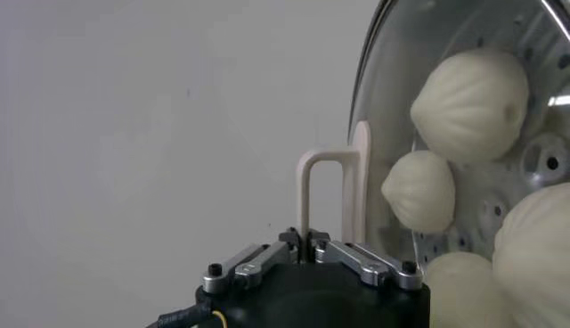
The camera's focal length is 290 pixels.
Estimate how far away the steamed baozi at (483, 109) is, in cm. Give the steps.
Physical size ≈ 6.3 cm
Endpoints: (429, 77), (520, 132)
Apparent size = √((520 − 429)² + (132 − 77)²) = 106 px
Depth = focal length × physical size ÷ apparent size = 290 × 6.3 ÷ 106 = 17.2 cm
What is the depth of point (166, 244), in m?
0.513
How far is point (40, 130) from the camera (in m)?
0.491
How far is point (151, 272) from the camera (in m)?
0.518
